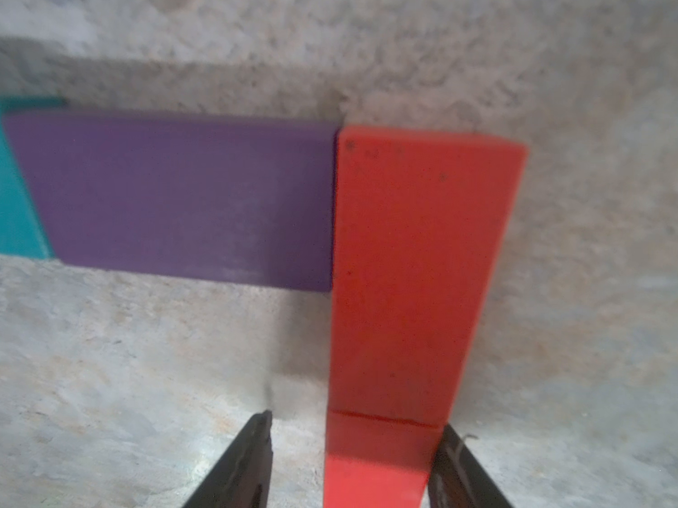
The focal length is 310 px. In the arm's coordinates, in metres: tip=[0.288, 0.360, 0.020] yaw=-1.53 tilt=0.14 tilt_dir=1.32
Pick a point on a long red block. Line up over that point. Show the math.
Long red block: at (377, 454)
Spot straight below the gripper: (348, 423)
Error right in the picture ~ 0.010 m
Error up in the picture ~ 0.005 m (measured in the arm's xy plane; from this camera angle, the point appears below the landing spot)
Picture right, in the arm's axes = (cos(yaw), sin(yaw)) = (cos(-1.53), sin(-1.53)) = (0.041, -0.999)
Picture up, in the arm's axes = (-sin(yaw), cos(yaw)) = (0.999, 0.041)
Move = error right * picture right + error up * picture up = 0.010 * (0.041, -0.999) + 0.005 * (0.999, 0.041) = (0.005, -0.010) m
Goal = tip + move = (0.288, 0.360) + (0.005, -0.010) = (0.293, 0.350) m
Length of the move = sqrt(0.005**2 + (-0.010)**2) = 0.011 m
Lined up before the move (within 0.02 m)? 0.011 < 0.02, so yes
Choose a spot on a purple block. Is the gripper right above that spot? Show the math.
Purple block: at (202, 197)
Spot straight below the gripper: (348, 423)
Error right in the picture ~ -0.025 m
Error up in the picture ~ 0.070 m
Picture right, in the arm's axes = (cos(yaw), sin(yaw)) = (cos(-1.53), sin(-1.53)) = (0.041, -0.999)
Picture up, in the arm's axes = (-sin(yaw), cos(yaw)) = (0.999, 0.041)
Move = error right * picture right + error up * picture up = -0.025 * (0.041, -0.999) + 0.070 * (0.999, 0.041) = (0.069, 0.028) m
Goal = tip + move = (0.288, 0.360) + (0.069, 0.028) = (0.357, 0.388) m
Length of the move = sqrt(0.069**2 + 0.028**2) = 0.074 m
Lined up (within 0.02 m)? 0.074 >= 0.02, so no
